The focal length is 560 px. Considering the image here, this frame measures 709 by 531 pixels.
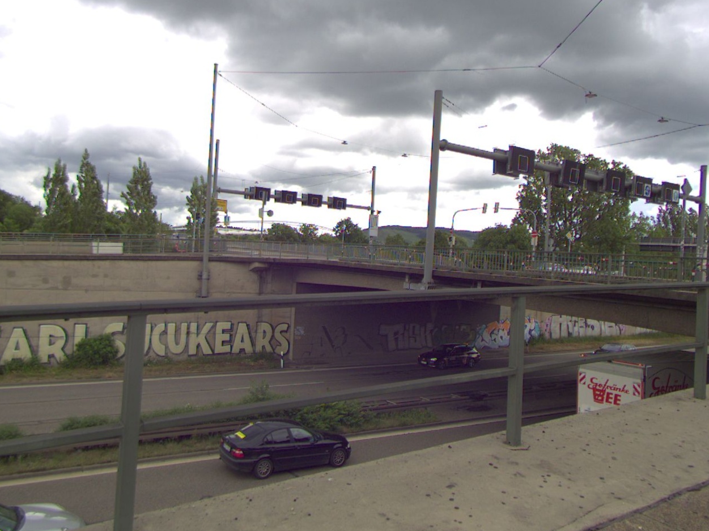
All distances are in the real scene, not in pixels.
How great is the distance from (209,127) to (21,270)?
1349 cm

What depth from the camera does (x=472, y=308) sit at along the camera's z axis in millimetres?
49474

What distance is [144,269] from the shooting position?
3251cm

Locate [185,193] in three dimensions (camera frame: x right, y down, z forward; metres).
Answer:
(-14.50, -5.86, 46.42)

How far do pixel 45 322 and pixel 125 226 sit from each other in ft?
48.7

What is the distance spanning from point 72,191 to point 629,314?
42.4 metres

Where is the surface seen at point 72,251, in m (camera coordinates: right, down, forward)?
(-15.84, -0.73, 30.03)

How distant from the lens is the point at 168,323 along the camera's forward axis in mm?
33550

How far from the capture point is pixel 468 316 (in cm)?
4918

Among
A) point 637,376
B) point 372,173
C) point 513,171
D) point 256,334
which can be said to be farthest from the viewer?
point 372,173

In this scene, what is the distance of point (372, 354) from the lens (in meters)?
41.2

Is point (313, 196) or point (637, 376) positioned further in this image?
point (313, 196)

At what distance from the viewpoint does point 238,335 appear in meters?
36.3

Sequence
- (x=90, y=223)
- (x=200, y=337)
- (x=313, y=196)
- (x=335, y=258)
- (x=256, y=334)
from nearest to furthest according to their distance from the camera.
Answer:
(x=335, y=258), (x=200, y=337), (x=256, y=334), (x=90, y=223), (x=313, y=196)

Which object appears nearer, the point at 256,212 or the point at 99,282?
the point at 99,282

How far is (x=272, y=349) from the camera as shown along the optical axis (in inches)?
1491

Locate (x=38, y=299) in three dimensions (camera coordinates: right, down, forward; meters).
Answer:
(-17.36, 1.82, 29.22)

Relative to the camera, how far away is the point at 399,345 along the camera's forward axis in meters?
44.4

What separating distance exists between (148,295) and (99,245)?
734 cm

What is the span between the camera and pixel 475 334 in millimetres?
49883

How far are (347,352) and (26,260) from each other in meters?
22.0

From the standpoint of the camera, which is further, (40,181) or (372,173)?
(372,173)

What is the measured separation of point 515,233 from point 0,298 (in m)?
61.3
